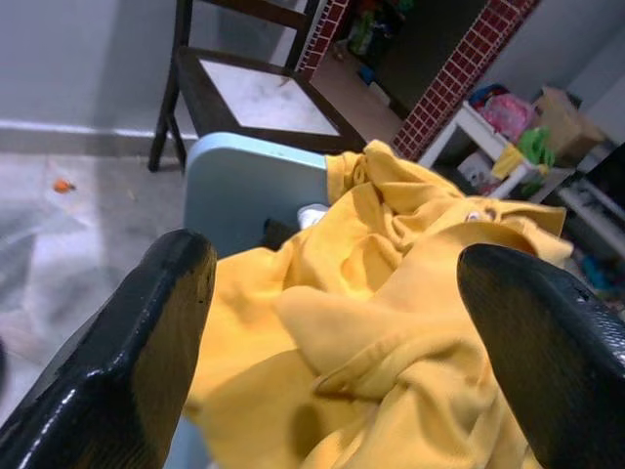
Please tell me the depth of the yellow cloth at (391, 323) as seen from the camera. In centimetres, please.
18.4 cm

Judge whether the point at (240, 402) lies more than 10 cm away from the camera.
yes

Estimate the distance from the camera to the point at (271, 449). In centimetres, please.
19.4 cm

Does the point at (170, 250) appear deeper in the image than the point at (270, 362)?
no

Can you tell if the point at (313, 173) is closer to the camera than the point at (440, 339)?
no

